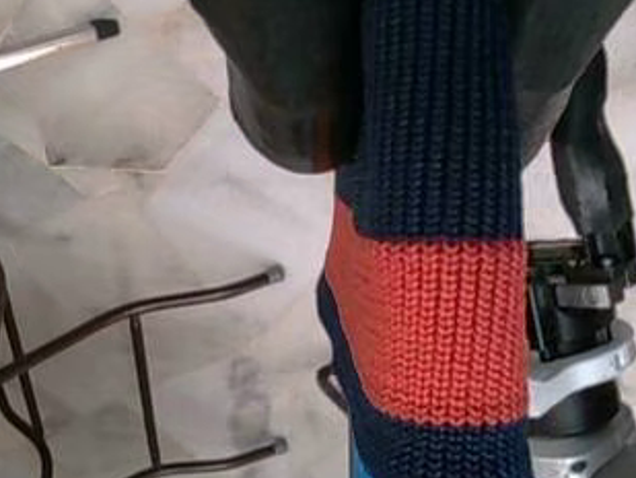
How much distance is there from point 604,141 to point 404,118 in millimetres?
270

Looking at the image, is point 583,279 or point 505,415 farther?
point 583,279

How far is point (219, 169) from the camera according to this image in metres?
1.196

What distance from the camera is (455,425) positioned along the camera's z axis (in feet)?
0.214

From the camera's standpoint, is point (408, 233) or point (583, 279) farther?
point (583, 279)

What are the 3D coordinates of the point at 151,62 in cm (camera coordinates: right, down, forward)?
(-22.7, -23.8, 111.5)

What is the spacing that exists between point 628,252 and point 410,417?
280mm

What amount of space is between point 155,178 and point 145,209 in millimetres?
65

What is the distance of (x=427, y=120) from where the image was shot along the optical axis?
0.061 meters

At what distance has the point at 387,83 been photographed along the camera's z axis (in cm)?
6.2

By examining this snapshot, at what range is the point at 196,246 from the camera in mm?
1292

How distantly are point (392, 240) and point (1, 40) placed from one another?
1219 millimetres

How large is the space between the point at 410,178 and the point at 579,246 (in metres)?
0.288

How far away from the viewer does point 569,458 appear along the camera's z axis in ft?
1.121

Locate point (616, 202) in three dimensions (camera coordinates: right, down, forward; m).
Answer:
(0.114, -0.014, 0.314)

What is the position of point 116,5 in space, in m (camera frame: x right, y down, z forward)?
(-0.266, -0.307, 1.078)

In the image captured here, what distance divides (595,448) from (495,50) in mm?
318

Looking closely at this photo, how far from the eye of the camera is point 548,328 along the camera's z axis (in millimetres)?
334

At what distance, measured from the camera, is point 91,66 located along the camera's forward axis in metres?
1.144

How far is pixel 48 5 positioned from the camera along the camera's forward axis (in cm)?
110.6
